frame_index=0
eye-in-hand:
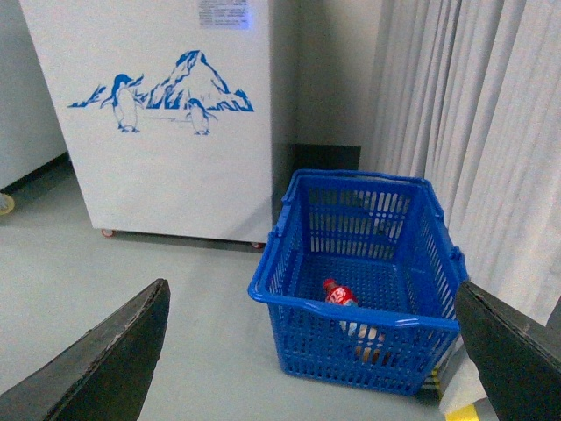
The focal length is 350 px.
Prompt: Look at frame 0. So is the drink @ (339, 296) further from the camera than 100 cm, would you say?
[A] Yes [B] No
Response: [B] No

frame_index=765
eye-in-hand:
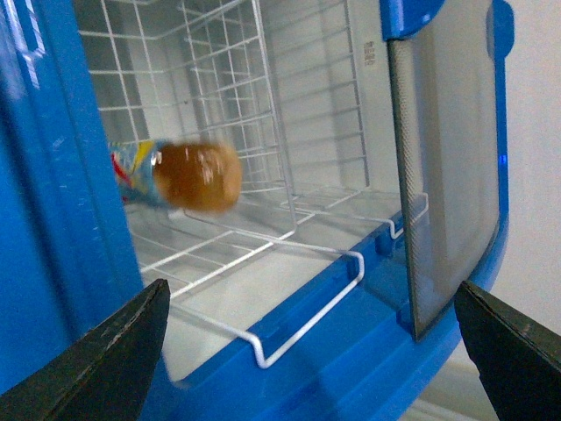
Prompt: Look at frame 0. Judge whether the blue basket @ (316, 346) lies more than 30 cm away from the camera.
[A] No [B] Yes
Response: [B] Yes

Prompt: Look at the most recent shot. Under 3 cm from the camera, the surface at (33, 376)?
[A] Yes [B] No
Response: [B] No

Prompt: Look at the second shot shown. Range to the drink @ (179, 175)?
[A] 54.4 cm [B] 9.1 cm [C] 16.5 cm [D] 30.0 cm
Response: [D] 30.0 cm

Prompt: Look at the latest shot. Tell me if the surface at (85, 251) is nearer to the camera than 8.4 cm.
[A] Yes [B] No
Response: [B] No

